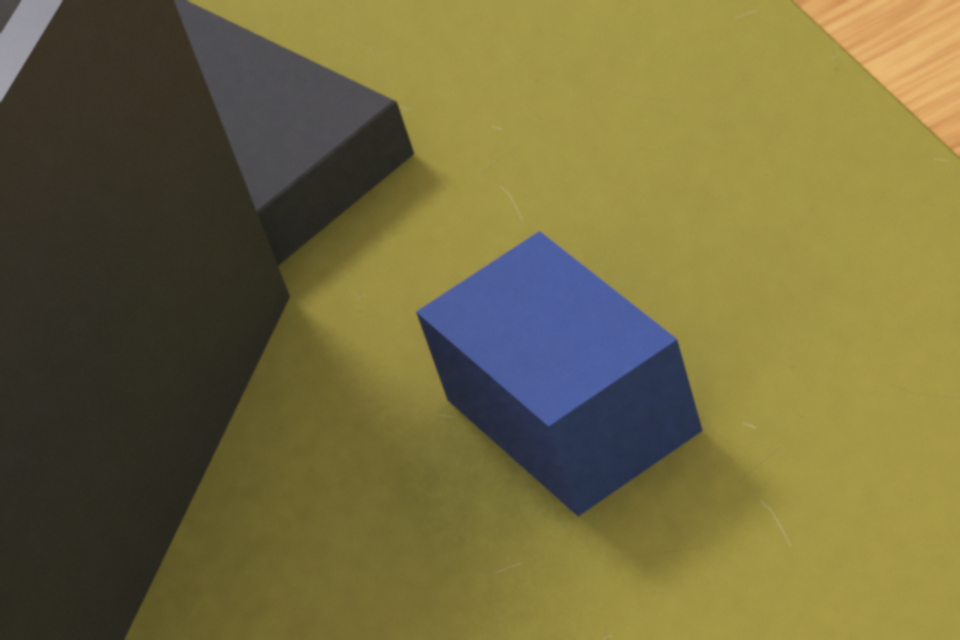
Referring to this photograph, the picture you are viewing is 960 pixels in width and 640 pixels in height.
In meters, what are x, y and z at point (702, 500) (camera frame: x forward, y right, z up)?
(0.901, 0.066, -0.054)

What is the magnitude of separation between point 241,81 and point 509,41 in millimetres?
99

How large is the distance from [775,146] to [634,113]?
0.186 ft

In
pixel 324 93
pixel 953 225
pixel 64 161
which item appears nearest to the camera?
pixel 64 161

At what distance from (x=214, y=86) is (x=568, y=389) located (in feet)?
0.78

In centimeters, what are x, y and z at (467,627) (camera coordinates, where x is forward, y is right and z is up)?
(88.7, -0.4, -9.0)

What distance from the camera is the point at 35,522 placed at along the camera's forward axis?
866 millimetres

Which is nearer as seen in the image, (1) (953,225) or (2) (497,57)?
(1) (953,225)

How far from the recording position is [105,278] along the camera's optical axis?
898 mm

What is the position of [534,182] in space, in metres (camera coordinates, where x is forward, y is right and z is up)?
(1.027, 0.019, 0.047)

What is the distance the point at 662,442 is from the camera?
35.98 inches

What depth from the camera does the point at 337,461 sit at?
0.95m

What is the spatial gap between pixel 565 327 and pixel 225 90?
209 millimetres

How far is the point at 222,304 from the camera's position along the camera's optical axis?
0.97 metres

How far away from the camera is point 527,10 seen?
1099 millimetres

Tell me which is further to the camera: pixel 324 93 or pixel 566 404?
pixel 324 93

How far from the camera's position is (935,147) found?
3.248 ft

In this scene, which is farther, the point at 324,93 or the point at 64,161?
the point at 324,93

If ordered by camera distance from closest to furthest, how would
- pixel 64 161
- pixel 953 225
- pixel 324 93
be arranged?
pixel 64 161 → pixel 953 225 → pixel 324 93

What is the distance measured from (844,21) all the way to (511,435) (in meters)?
1.41

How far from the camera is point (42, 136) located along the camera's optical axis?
861mm

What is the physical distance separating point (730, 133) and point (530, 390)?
0.546 ft

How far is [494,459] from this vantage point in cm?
93.5
